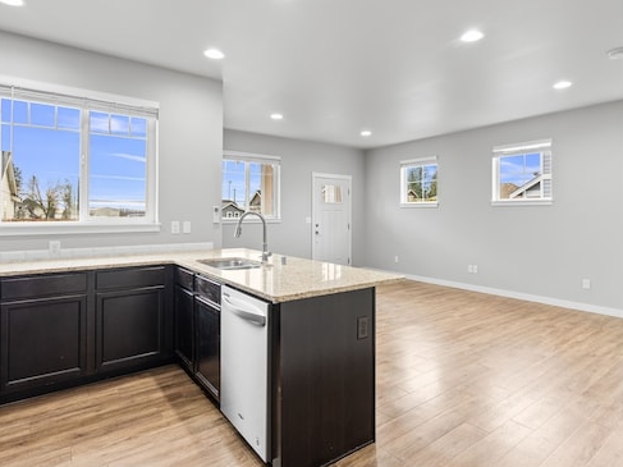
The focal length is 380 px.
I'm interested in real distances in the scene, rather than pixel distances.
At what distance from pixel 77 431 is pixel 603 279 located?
572 centimetres

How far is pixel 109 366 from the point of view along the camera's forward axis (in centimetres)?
305

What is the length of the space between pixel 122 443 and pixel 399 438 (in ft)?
5.18

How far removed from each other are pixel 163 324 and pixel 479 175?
518 cm

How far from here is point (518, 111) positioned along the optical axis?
507cm

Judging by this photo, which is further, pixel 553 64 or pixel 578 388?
pixel 553 64

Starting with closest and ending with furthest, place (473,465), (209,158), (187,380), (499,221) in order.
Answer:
1. (473,465)
2. (187,380)
3. (209,158)
4. (499,221)

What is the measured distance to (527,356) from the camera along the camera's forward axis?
3.41 m

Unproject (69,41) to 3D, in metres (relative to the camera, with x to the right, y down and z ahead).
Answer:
(-1.98, -1.59, 3.20)

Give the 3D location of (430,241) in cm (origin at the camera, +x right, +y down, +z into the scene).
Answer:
(222, 14, 695)

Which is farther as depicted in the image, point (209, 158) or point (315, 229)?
point (315, 229)

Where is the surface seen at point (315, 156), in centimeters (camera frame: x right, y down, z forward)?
(9, -153, 751)

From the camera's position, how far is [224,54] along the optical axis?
3.41 m

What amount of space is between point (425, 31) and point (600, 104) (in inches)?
132

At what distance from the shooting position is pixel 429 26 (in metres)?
2.80

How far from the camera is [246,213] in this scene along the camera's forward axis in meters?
3.00

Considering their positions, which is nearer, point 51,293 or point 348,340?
point 348,340

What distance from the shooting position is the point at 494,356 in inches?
135

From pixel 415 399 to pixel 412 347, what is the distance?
1.05 m

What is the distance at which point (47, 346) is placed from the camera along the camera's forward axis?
2.81 m

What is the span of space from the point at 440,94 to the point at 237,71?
2.36 metres

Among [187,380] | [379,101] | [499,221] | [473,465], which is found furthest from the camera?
[499,221]

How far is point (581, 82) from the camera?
390 cm
